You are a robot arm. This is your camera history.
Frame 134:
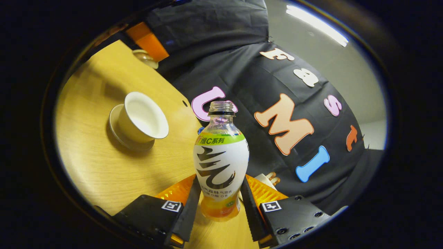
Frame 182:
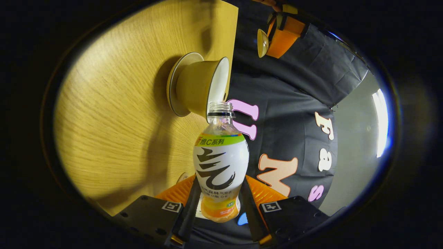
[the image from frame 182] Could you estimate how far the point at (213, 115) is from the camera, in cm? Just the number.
11.7
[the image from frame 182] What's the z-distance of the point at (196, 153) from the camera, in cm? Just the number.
10.7
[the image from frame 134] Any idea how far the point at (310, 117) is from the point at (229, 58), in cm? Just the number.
92.3
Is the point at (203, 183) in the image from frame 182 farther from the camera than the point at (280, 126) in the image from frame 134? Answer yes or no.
no
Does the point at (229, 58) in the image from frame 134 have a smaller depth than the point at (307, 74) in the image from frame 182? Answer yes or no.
no
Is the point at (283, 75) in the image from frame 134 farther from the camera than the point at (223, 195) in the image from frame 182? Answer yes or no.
yes
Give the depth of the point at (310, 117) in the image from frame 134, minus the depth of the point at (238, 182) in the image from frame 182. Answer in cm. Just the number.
51.4
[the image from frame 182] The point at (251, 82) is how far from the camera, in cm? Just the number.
85.8
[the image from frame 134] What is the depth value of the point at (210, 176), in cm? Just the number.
9.9
